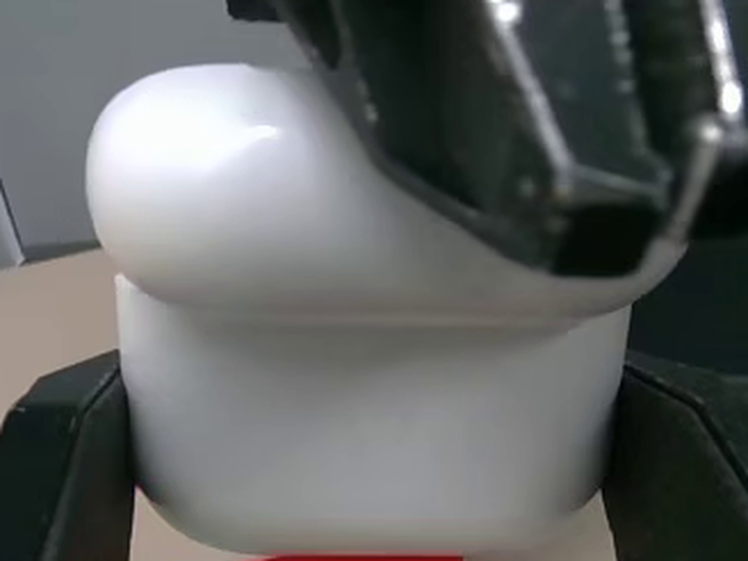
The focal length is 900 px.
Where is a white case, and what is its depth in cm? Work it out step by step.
Location: (368, 402)
Endpoints: (111, 260), (607, 424)
Size in pixels = √((607 − 111)² + (424 − 260)²) = 522 px
Physical size ≈ 4.9 cm
Distance from the camera = focal length × physical size ÷ size in pixels = 900 × 4.9 ÷ 522 = 8.4 cm
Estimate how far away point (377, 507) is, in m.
0.09
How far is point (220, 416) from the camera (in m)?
0.08
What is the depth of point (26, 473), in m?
0.07
